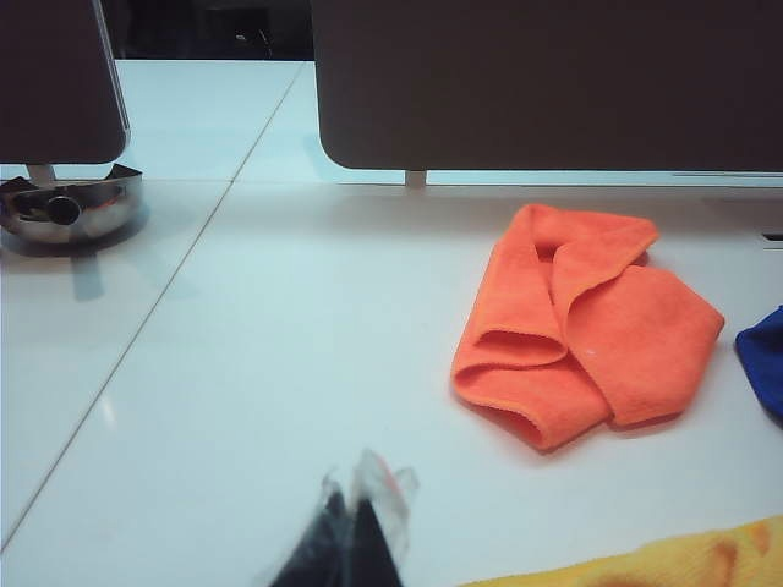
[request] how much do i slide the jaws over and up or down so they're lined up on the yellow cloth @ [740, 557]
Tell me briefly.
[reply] Shift it 13.2 cm to the right and 10.3 cm down.
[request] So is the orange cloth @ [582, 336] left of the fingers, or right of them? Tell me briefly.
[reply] I'm going with right.
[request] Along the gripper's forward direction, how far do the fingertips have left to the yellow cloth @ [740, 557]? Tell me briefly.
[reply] 6.8 cm in the pointing direction.
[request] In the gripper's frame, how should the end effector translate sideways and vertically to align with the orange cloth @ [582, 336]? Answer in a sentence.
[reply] The gripper should go 12.2 cm to the right and 11.6 cm down.
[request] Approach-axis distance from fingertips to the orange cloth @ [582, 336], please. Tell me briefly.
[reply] It's 23.4 cm.
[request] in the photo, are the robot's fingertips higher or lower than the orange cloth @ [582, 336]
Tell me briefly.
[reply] In the photo, the robot's fingertips appear lower than the orange cloth @ [582, 336].
